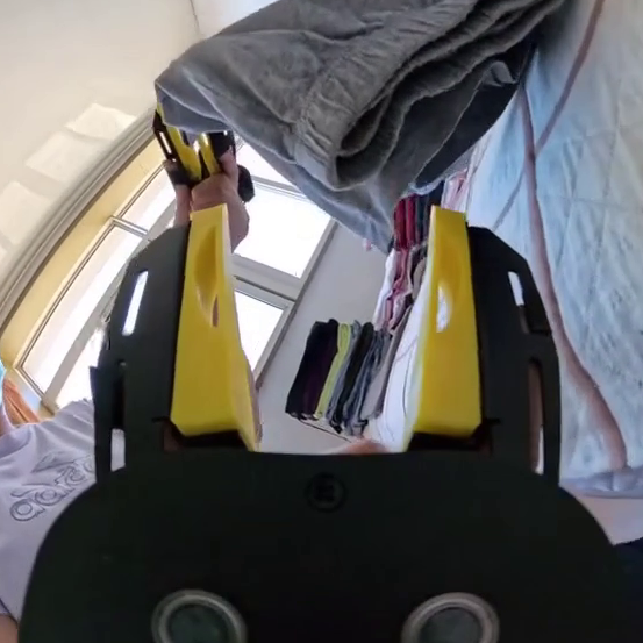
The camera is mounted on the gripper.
pixel (101, 240) depth from viewpoint (feet)	7.5
pixel (83, 252) farther than pixel (205, 378) by (feet)	7.0
viewer distance to pixel (104, 191) (feet)	7.1
